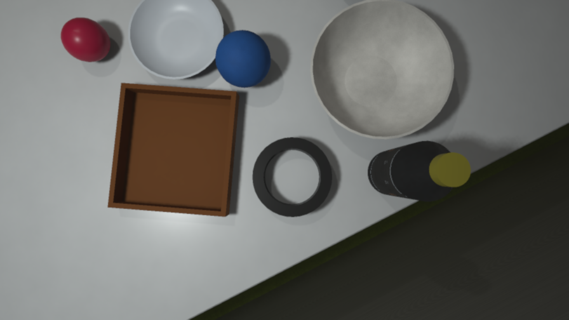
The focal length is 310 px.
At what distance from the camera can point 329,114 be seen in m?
0.39

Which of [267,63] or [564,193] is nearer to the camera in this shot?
[267,63]

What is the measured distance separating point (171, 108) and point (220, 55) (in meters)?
0.12

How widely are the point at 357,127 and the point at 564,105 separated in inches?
11.94

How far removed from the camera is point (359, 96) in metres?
0.44

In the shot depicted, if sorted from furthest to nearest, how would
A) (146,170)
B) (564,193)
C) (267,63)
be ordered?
(564,193) → (146,170) → (267,63)

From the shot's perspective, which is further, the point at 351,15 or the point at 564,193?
the point at 564,193

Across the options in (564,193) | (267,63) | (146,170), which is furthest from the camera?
(564,193)

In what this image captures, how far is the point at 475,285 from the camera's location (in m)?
0.58

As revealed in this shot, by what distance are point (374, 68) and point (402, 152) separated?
6.77 inches

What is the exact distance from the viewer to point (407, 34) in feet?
1.38

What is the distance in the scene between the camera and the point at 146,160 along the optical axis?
1.442 ft

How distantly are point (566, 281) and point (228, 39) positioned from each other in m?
0.61

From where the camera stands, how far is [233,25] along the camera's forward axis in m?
0.45

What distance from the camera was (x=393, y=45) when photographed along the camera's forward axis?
436mm

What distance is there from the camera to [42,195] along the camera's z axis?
44.1 cm

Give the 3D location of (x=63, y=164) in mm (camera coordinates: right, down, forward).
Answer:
(-313, 6, 444)

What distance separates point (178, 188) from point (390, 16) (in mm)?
369

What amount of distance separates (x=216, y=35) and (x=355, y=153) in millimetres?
257

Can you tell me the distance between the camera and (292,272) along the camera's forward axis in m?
1.14

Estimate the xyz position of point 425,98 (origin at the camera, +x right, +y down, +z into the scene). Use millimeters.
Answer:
(187, -82, 414)

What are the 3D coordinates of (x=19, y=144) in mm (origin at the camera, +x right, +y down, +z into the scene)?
(-379, -22, 446)
